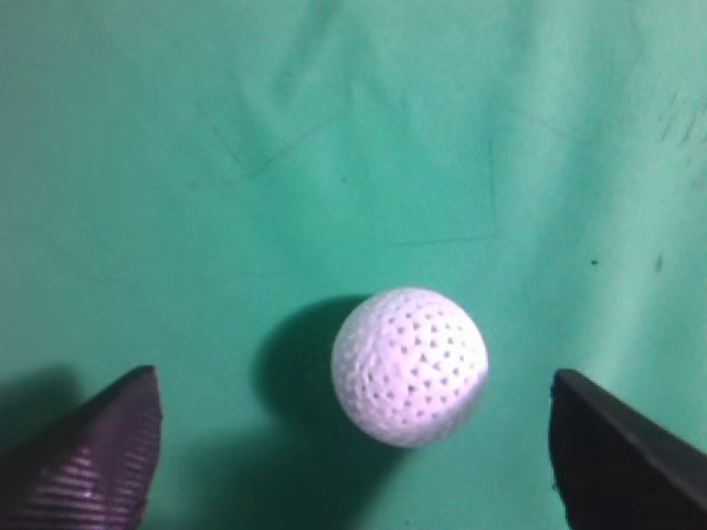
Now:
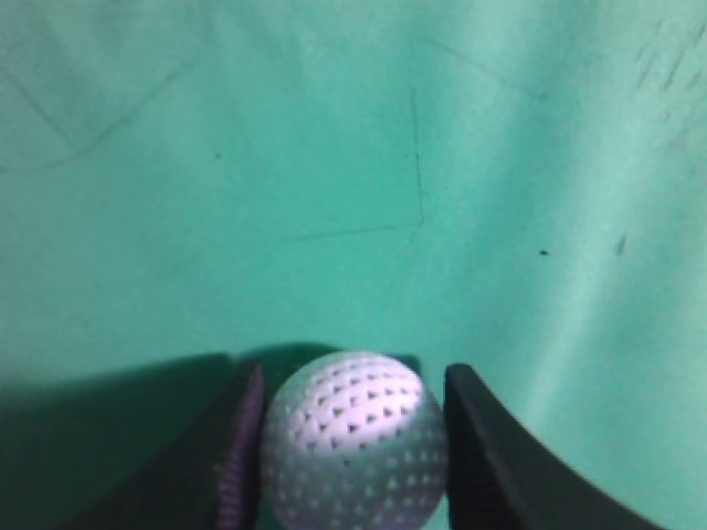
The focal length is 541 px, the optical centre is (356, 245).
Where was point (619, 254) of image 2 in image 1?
[658, 269]
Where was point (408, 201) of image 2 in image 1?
[485, 220]
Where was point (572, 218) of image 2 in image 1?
[617, 238]
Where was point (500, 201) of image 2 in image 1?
[558, 223]
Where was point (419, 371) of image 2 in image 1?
[493, 363]
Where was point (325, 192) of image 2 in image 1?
[422, 210]
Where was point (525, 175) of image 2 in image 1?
[577, 203]
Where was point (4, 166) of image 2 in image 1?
[197, 183]
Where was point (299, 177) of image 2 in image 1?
[404, 198]
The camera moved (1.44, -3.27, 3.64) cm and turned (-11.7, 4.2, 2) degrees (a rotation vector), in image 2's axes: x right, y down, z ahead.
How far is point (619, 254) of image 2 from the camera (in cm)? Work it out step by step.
Same point in image 1: (658, 269)
Lens distortion: small
Without the rotation = (658, 269) rotated by (11.7, -4.2, -2) degrees = (610, 149)
Disparity in y = 149 - 254 = -105 px
Pixels from centre = 149 - 245 = -96 px
Depth = (focal length * move down - pixels from centre * move ahead) / disparity = (541 * (-3.27) - (-96) * 3.64) / (-105) = (-1769.07 - (-349.44)) / (-105) = -1419.63 / (-105) = 13.5 cm
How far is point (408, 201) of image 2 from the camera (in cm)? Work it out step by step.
Same point in image 1: (485, 220)
Lens distortion: small
Without the rotation = (485, 220) rotated by (11.7, -4.2, -2) degrees = (444, 104)
Disparity in y = 104 - 201 = -97 px
Pixels from centre = 104 - 245 = -141 px
Depth = (focal length * move down - pixels from centre * move ahead) / disparity = (541 * (-3.27) - (-141) * 3.64) / (-97) = (-1769.07 - (-513.24)) / (-97) = -1255.83 / (-97) = 12.9 cm
